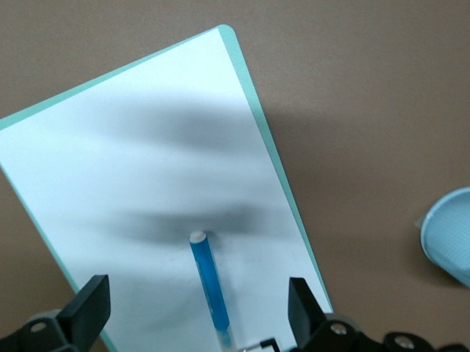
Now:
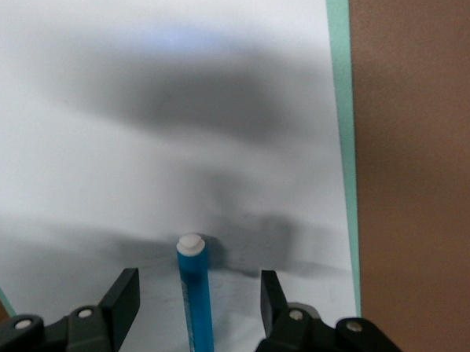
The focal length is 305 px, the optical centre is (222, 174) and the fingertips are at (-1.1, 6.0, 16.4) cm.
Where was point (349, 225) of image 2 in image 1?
[290, 205]
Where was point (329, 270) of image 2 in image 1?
[287, 237]
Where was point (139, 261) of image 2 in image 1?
[159, 244]
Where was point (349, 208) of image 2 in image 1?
[287, 194]
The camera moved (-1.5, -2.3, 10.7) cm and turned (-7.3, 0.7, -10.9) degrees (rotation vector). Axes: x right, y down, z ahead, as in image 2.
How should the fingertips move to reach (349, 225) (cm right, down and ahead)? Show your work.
Same point in image 1: (290, 205)
Lens distortion: small
Corrected for the turn = (290, 205) rotated by (7.3, -0.7, 10.9) degrees = (282, 178)
Shift in x = 282 - 349 = -67 px
Pixels from centre = 282 - 222 = 60 px
Depth = (focal length * move right - pixels from centre * move ahead) / shift = (305 * (-1.5) - 60 * 10.7) / (-67) = (-457.5 - 642) / (-67) = -1099.5 / (-67) = 16.4 cm
Right of the camera = (x - centre x) * depth / focal length = (349 - 222) * 16.4 / 305 = 6.8 cm
Down from the camera = (y - centre y) * depth / focal length = (225 - 174) * 16.4 / 305 = 2.7 cm
From the fingertips = (right, down, depth) - fingertips = (6.8, 2.7, 16.4) - (-1.1, 6.0, 16.4) = (7.9, -3.3, 0.0) cm
Would the fingertips close on that exact spot? no
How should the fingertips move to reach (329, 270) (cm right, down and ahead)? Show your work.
Same point in image 1: (287, 237)
Lens distortion: small
Corrected for the turn = (287, 237) rotated by (7.3, -0.7, 10.9) degrees = (273, 208)
Shift in y = 208 - 270 = -62 px
Pixels from centre = 208 - 174 = 34 px
Depth = (focal length * move down - pixels from centre * move ahead) / shift = (305 * (-2.3) - 34 * 10.7) / (-62) = (-701.5 - 363.8) / (-62) = -1065.3 / (-62) = 17.2 cm
Right of the camera = (x - centre x) * depth / focal length = (329 - 222) * 17.2 / 305 = 6.0 cm
Down from the camera = (y - centre y) * depth / focal length = (270 - 174) * 17.2 / 305 = 5.4 cm
From the fingertips = (right, down, depth) - fingertips = (6.0, 5.4, 17.2) - (-1.1, 6.0, 16.4) = (7.1, -0.6, 0.8) cm
Would the fingertips close on that exact spot? no
